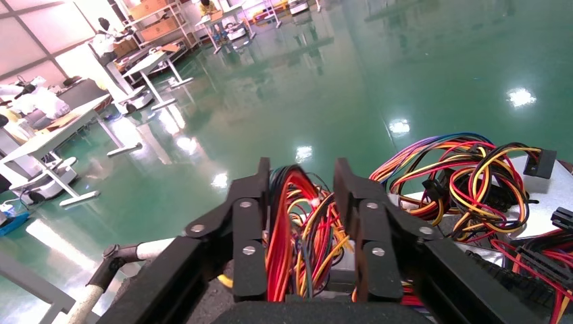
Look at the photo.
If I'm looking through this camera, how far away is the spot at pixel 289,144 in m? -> 2.39 m
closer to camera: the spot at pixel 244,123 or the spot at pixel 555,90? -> The spot at pixel 555,90
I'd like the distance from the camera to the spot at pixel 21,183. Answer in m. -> 3.03 m
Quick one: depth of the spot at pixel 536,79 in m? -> 1.82 m
